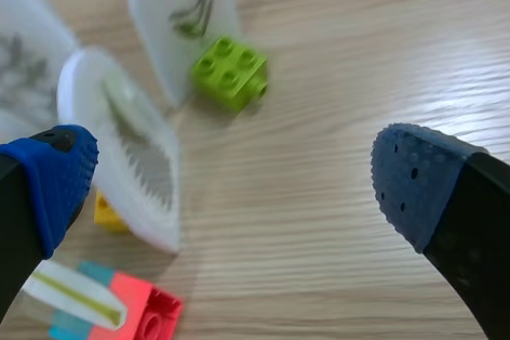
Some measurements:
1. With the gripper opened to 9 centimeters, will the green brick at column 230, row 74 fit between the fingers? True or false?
true
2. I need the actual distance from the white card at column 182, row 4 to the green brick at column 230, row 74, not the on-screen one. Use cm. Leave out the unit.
4.7
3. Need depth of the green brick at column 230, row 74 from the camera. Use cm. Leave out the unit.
22.5
